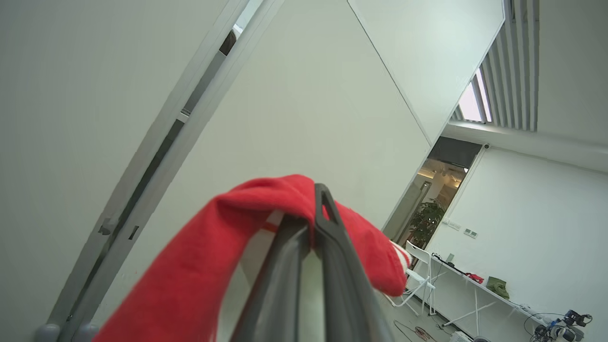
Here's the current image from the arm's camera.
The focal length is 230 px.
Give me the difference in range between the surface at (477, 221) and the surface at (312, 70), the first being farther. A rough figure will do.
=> 237 cm.
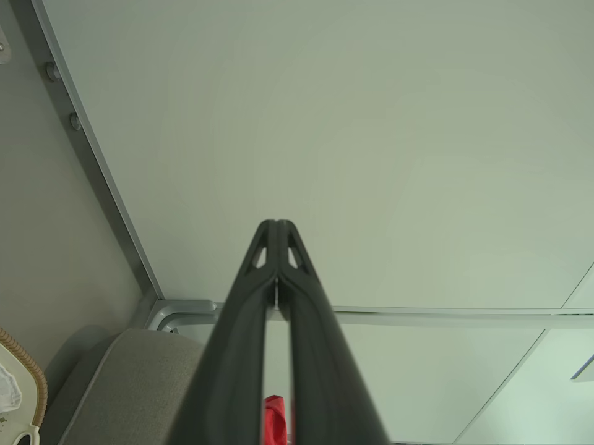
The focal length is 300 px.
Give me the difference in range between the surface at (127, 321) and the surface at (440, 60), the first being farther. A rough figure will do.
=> 32 cm.
